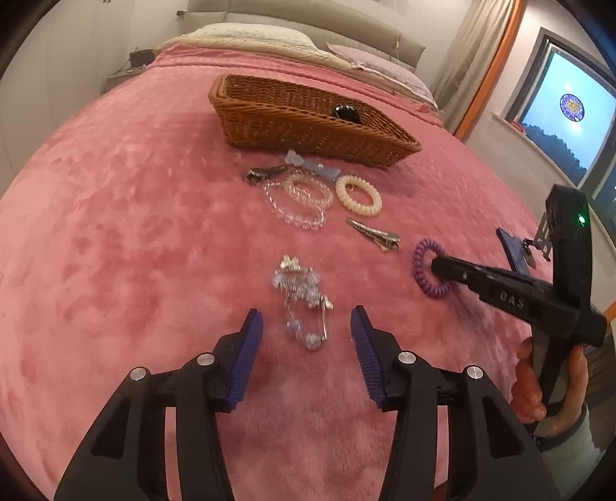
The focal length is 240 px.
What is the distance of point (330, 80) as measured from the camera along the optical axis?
856 millimetres

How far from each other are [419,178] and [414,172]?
0.019 meters

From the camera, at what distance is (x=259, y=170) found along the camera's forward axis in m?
0.218

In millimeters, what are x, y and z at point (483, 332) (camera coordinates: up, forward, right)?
(-78, 180, 175)

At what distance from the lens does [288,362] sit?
123 mm

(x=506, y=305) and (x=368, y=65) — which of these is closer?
(x=506, y=305)

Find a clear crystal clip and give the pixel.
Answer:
(303, 296)

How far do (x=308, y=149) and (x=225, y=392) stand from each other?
0.272 m

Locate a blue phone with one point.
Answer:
[514, 251]

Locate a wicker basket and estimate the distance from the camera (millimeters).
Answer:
[308,127], 231 millimeters

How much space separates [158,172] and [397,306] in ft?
0.801

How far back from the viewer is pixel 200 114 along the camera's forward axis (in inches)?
11.47

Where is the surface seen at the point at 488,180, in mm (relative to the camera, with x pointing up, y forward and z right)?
(277, 658, 667)

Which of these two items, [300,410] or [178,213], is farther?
[178,213]

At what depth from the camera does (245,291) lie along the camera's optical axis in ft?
0.469

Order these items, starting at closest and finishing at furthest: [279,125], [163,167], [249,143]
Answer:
[163,167] → [279,125] → [249,143]

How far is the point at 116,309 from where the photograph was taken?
0.345 ft

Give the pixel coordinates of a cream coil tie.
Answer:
(359, 194)

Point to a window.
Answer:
[569,115]

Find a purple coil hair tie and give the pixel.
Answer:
[425, 269]

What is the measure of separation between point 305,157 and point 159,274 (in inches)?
8.41

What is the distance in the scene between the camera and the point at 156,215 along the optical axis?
0.156 m

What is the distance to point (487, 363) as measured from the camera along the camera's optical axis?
0.518 feet
